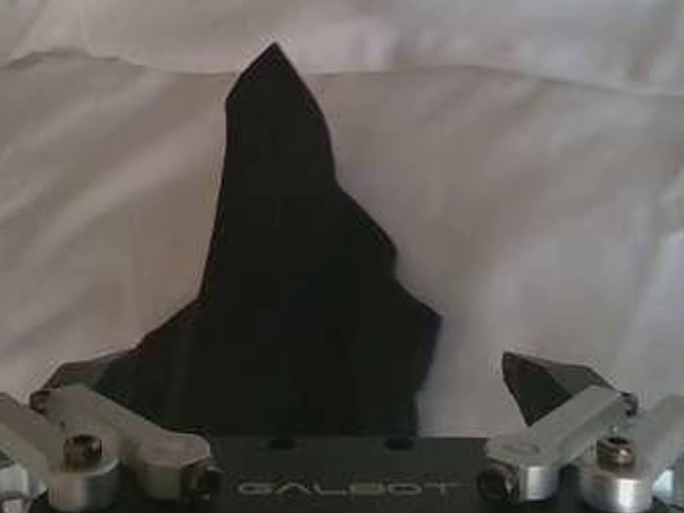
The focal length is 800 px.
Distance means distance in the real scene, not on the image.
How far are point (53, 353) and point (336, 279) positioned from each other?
10.89 inches

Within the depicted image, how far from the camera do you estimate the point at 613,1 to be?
0.23 meters

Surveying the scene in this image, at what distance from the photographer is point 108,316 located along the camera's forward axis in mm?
465

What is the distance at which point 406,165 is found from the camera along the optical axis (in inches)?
11.90

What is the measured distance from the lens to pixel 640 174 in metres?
0.23

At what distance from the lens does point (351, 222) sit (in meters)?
0.31

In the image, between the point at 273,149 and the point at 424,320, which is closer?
the point at 424,320

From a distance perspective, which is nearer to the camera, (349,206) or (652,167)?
(652,167)

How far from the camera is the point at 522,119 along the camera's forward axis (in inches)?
10.56

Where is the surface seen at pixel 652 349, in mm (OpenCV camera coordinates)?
(80, 24, 216)

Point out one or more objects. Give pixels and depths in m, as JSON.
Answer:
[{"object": "black sleeve", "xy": [296, 241], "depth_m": 0.326}]

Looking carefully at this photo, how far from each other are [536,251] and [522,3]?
3.25 inches

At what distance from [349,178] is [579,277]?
11.7 cm

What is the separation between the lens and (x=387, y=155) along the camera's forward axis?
31.3cm

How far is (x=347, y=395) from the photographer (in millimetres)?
281

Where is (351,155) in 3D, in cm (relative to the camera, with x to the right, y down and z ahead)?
(0.4, -4.2, 33.2)

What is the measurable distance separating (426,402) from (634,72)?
0.390 ft

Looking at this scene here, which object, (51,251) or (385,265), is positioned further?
(51,251)
